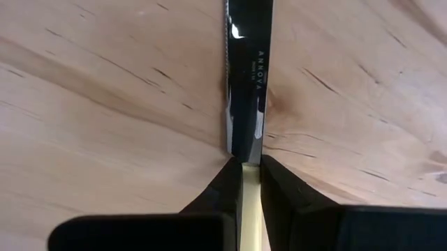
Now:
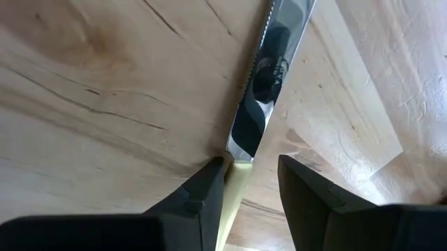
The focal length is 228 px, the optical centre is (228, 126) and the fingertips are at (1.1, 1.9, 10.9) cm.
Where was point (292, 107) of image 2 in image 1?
[437, 131]
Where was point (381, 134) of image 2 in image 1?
out of view
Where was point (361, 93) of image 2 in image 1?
out of view
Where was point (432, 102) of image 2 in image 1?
out of view
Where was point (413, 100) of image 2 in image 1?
out of view
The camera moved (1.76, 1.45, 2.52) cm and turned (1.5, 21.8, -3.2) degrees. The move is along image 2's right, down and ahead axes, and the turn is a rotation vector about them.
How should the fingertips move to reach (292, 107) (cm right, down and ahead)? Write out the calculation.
Same point in image 1: (437, 131)
Lens distortion: small
With the camera's turn undone = (437, 131) rotated by (-1.5, -21.8, 3.2) degrees = (314, 142)
Disparity in y = 142 − 107 = 35 px
Pixels from centre = 142 − 126 = 16 px
Depth = (focal length × move down − pixels from centre × move ahead) / disparity = (228 × 1.45 − 16 × 2.52) / 35 = (330.6 − 40.32) / 35 = 290.28 / 35 = 8.3 cm
Right of the camera = (x − centre x) × depth / focal length = (292 − 228) × 8.3 / 228 = 2.3 cm
Down from the camera = (y − centre y) × depth / focal length = (107 − 126) × 8.3 / 228 = -0.7 cm
Offset = (right, down, depth) − fingertips = (2.3, -0.7, 8.3) − (1.1, 1.9, 10.9) = (1.2, -2.6, -2.6) cm
If I closed now, would that point be between the fingertips? no
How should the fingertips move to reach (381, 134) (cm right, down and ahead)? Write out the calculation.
Same point in image 1: out of view, so can't triangulate
Depth by eye ≈ 11.7 cm
Right of the camera = (x − centre x) × depth / focal length = (381 − 228) × 11.7 / 228 = 7.9 cm
Down from the camera = (y − centre y) × depth / focal length = (134 − 126) × 11.7 / 228 = 0.4 cm
Offset = (right, down, depth) − fingertips = (7.9, 0.4, 11.7) − (1.1, 1.9, 10.9) = (6.8, -1.5, 0.8) cm
If I closed now, would that point be between the fingertips? no
